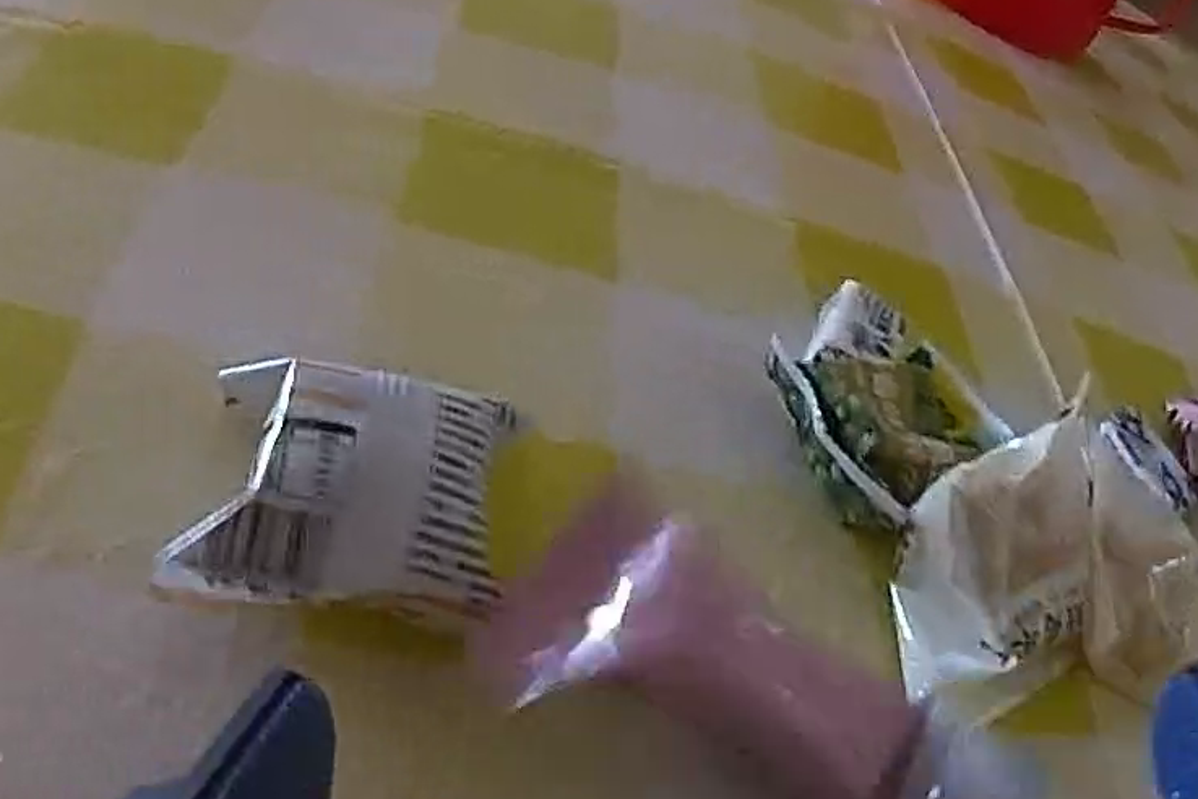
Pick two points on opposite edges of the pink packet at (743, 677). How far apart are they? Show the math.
Physical size ≈ 7.5 cm
Opposite edges: (523, 576), (909, 753)
Apparent size = √((909 - 523)² + (753 - 576)²) = 425 px
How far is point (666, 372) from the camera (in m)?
0.232
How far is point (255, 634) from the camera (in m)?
0.145
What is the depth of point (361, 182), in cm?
23.0
